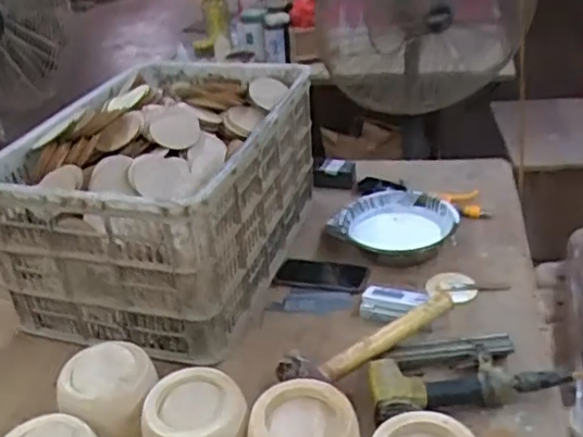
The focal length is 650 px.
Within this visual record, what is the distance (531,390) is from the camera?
0.87 meters

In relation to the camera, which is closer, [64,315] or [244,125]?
[64,315]

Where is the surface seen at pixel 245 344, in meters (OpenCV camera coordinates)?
(-0.072, 0.197, 1.016)

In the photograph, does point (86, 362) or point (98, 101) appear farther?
point (98, 101)

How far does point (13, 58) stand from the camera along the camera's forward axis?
5.039ft

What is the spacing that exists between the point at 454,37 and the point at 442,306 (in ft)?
2.48

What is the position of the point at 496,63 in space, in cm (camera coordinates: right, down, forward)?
(49.9, -37.8, 160.2)

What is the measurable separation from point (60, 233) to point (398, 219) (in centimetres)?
60.3

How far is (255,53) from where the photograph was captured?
1909 mm

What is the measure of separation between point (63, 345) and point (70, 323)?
0.04m

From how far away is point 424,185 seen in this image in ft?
4.42

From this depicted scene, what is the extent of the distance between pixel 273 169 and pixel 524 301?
1.506 feet

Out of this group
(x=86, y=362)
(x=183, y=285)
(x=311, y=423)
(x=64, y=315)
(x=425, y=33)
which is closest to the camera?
(x=311, y=423)

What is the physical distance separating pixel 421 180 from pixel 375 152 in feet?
2.30

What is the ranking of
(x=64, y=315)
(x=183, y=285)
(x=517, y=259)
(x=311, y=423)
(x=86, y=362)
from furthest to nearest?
(x=517, y=259) > (x=64, y=315) > (x=183, y=285) > (x=86, y=362) > (x=311, y=423)

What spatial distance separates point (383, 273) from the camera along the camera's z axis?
1.14 meters

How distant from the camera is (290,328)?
3.404 feet

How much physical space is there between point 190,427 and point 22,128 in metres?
1.11

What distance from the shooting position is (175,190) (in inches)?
38.92

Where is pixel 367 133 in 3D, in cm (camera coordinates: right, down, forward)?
(22.6, -25.5, 195.0)

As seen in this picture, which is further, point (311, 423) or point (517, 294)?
point (517, 294)

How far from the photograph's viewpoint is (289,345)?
39.91 inches

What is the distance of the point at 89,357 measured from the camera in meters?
0.83
